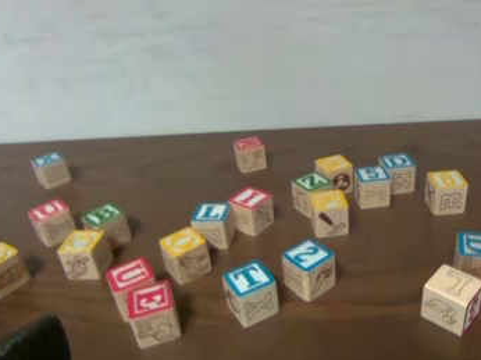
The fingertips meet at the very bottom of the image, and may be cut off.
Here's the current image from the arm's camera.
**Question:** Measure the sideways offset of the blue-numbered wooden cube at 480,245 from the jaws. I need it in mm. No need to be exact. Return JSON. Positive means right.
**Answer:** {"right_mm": 139}

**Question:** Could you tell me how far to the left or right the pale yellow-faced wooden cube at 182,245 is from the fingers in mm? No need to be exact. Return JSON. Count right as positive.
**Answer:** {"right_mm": -89}

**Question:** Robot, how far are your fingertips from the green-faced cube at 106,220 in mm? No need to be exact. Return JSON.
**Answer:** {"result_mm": 351}

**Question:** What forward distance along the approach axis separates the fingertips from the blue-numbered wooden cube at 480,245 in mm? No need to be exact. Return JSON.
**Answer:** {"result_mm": 218}

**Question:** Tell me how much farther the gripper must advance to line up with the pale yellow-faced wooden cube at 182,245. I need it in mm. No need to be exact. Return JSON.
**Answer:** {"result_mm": 239}

